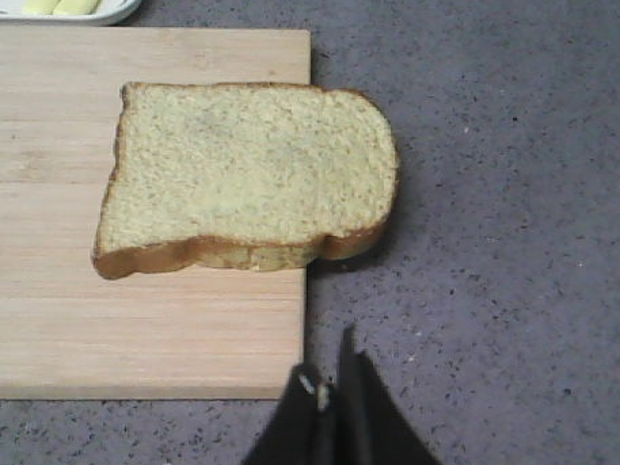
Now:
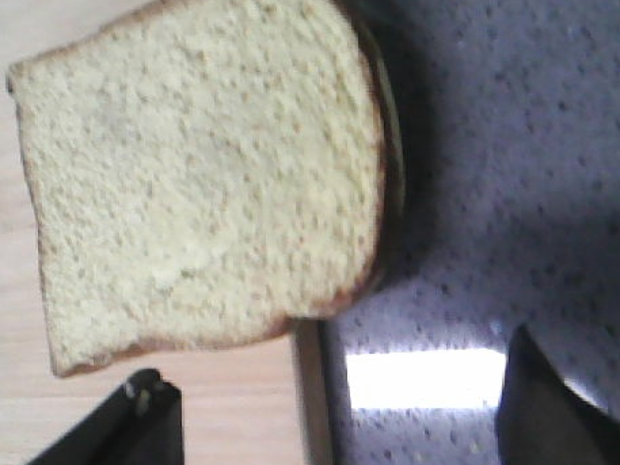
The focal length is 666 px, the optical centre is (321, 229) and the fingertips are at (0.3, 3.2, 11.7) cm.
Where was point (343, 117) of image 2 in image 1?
[377, 154]
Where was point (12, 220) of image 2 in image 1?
[52, 176]
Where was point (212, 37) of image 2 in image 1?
[300, 105]
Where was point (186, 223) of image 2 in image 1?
[259, 180]
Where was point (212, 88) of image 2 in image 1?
[294, 125]
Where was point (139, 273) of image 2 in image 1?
[208, 201]
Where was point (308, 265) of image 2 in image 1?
[345, 212]
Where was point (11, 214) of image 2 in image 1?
[52, 173]
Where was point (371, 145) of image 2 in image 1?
[392, 168]
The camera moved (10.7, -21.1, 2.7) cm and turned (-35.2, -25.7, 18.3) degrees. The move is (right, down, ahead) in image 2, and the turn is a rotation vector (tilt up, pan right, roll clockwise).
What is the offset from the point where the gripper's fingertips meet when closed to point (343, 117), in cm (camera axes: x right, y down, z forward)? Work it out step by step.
Match in image 1: (377, 154)
Lens distortion: small
With the camera's turn undone = (377, 154) rotated by (35.2, 25.7, -18.3) degrees = (671, -525)
Disparity in y = -525 - 117 = -642 px
Pixels from centre = -525 - 229 = -754 px
Depth = (focal length × move down - pixels from centre × move ahead) / disparity = (666 × (-21.1) - (-754) × 2.7) / (-642) = (-14052.6 - (-2035.8)) / (-642) = -12016.8 / (-642) = 18.7 cm
Right of the camera = (x - centre x) × depth / focal length = (343 - 321) × 18.7 / 666 = 0.6 cm
Down from the camera = (y - centre y) × depth / focal length = (117 - 229) × 18.7 / 666 = -3.1 cm
Offset = (right, down, depth) - fingertips = (0.6, -3.1, 18.7) - (0.3, 3.2, 11.7) = (0.3, -6.3, 7.0) cm
Is that point where the fingertips would close? no
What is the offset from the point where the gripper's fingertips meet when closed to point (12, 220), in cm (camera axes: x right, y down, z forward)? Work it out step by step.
Match in image 1: (52, 176)
Lens distortion: small
With the camera's turn undone = (52, 176) rotated by (35.2, 25.7, -18.3) degrees = (267, -232)
Disparity in y = -232 - 220 = -452 px
Pixels from centre = -232 - 229 = -461 px
Depth = (focal length × move down - pixels from centre × move ahead) / disparity = (666 × (-21.1) - (-461) × 2.7) / (-452) = (-14052.6 - (-1244.7)) / (-452) = -12807.9 / (-452) = 28.3 cm
Right of the camera = (x - centre x) × depth / focal length = (12 - 321) × 28.3 / 666 = -13.1 cm
Down from the camera = (y - centre y) × depth / focal length = (220 - 229) × 28.3 / 666 = -0.4 cm
Offset = (right, down, depth) - fingertips = (-13.1, -0.4, 28.3) - (0.3, 3.2, 11.7) = (-13.4, -3.6, 16.6) cm
Is that point where the fingertips would close? no
